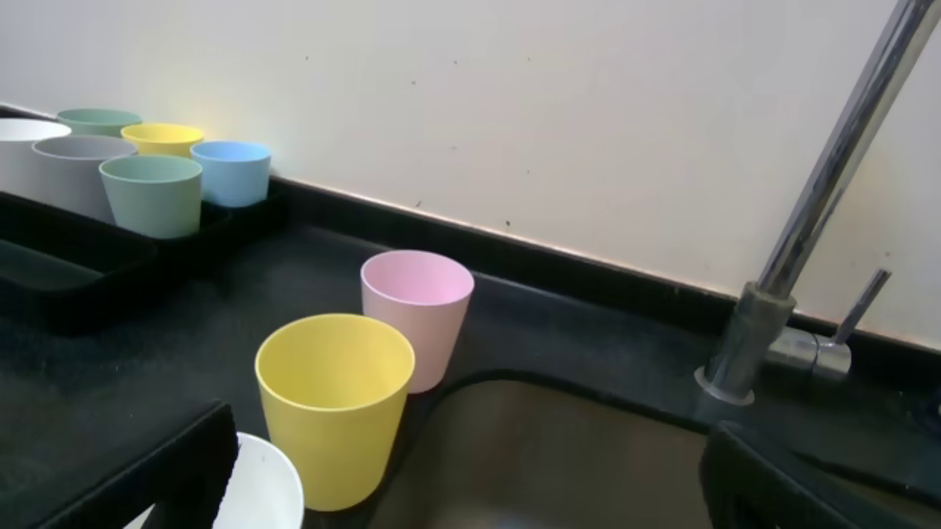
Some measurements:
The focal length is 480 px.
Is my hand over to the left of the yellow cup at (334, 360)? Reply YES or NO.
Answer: NO
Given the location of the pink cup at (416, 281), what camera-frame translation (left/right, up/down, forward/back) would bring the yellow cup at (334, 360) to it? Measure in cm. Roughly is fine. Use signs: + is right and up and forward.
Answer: [4, 4, 8]
